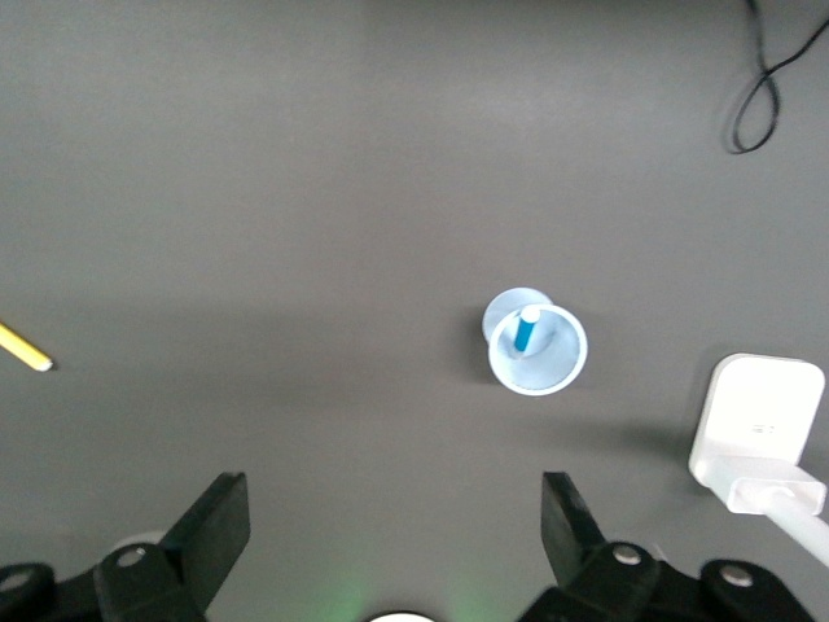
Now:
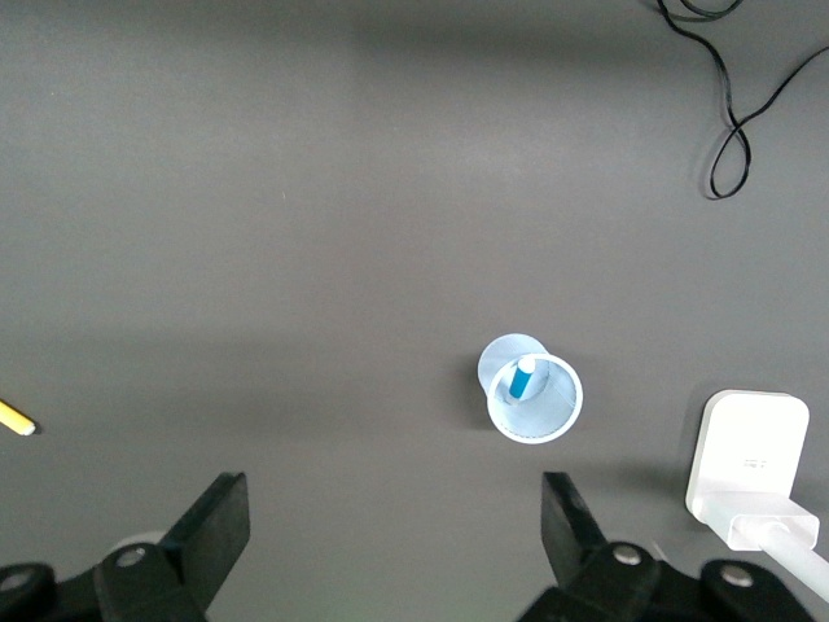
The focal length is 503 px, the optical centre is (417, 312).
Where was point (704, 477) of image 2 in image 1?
[709, 441]
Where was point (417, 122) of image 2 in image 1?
[429, 65]
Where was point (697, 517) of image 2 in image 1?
[700, 480]
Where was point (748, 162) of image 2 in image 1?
[775, 114]
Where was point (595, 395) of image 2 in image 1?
[601, 352]
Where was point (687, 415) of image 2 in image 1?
[695, 377]
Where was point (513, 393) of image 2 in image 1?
[517, 346]
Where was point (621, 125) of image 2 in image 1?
[641, 71]
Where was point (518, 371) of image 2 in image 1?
[522, 321]
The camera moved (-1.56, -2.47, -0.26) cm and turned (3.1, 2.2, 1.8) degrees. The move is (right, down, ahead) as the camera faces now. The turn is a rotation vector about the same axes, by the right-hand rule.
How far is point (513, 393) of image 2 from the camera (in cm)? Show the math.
In image 1: (517, 346)
Lens distortion: small
With the camera's turn undone = (517, 346) rotated by (-3.1, -2.2, -1.8) degrees = (499, 370)
Disparity in y = 370 - 393 = -23 px
Pixels from centre = 370 - 312 = 58 px
Depth = (focal length * move down - pixels from centre * move ahead) / disparity = (503 * (-2.47) - 58 * (-0.26)) / (-23) = (-1242.41 - (-15.08)) / (-23) = -1227.33 / (-23) = 53.4 cm
